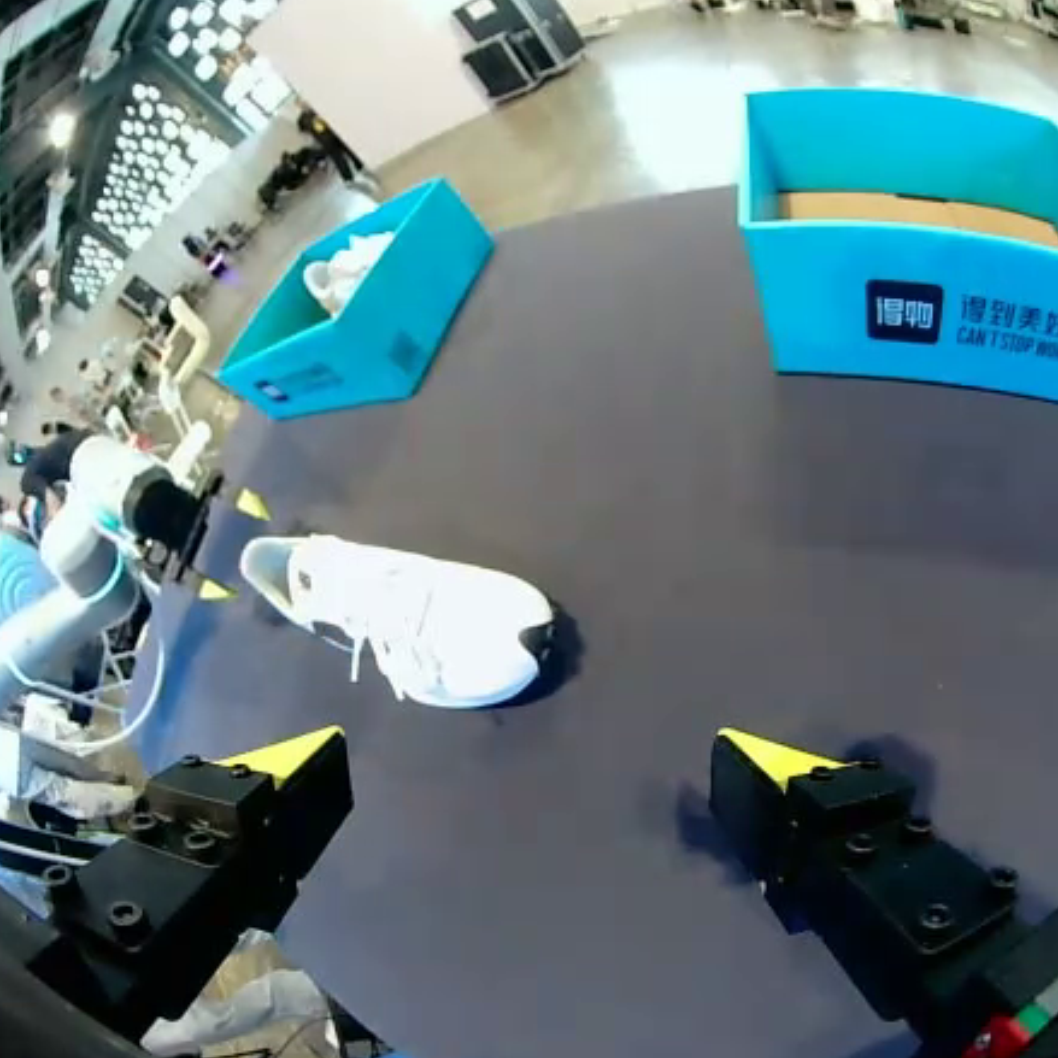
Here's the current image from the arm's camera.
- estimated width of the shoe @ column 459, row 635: 87 millimetres.
